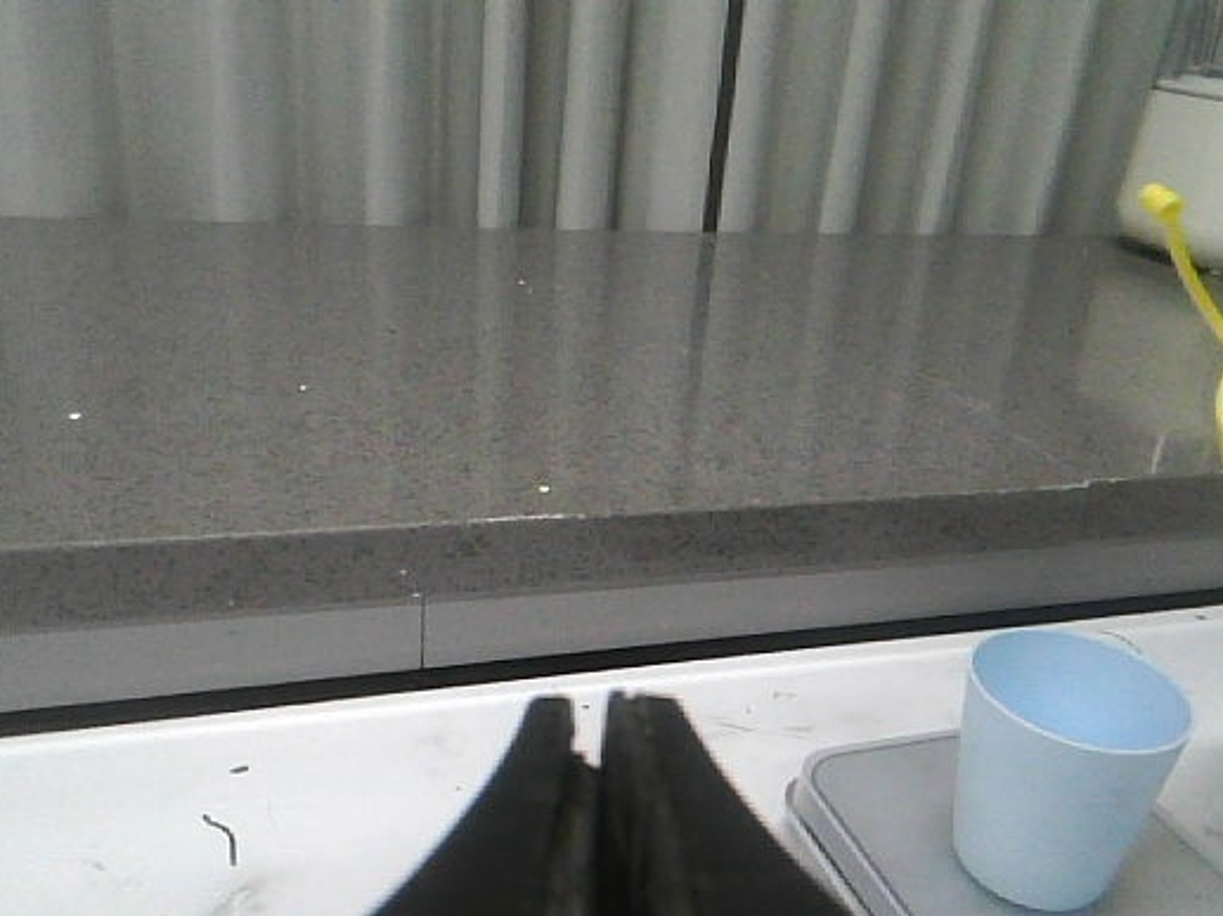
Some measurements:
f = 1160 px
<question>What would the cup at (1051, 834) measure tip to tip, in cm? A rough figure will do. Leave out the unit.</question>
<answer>10</answer>
